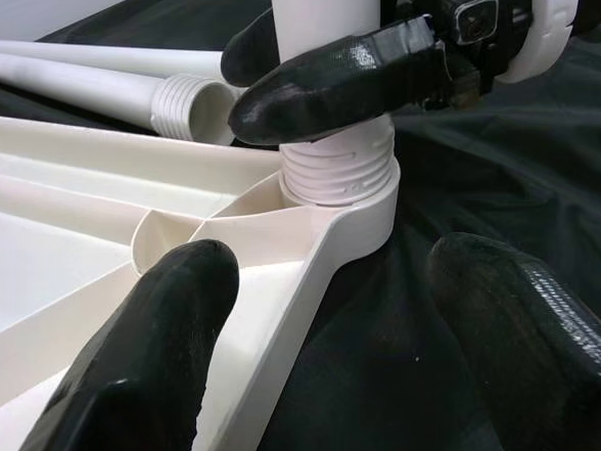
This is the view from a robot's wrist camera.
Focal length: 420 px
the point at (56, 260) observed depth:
21.4cm
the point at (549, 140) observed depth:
22.7cm
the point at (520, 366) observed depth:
6.5cm
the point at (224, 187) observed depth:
22.6cm
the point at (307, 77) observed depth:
11.8cm
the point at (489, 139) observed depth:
23.9cm
